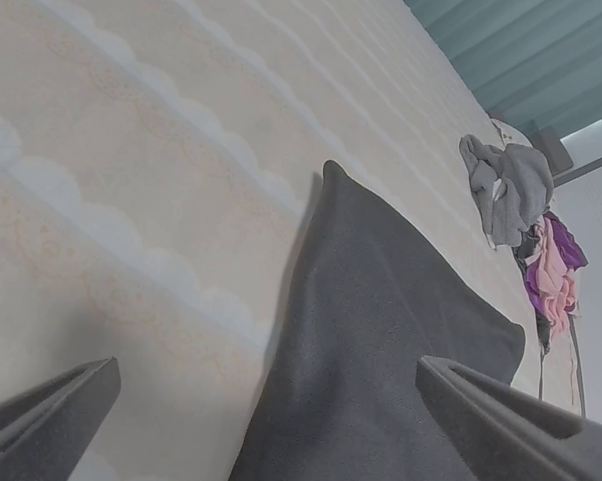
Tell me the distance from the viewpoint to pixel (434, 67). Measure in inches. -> 27.7 in
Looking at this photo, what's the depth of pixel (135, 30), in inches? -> 5.4 in
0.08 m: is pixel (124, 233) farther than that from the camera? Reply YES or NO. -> YES
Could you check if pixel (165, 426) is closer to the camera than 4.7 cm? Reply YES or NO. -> NO
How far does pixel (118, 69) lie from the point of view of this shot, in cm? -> 12.6 cm
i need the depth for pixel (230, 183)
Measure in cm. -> 15.5 cm
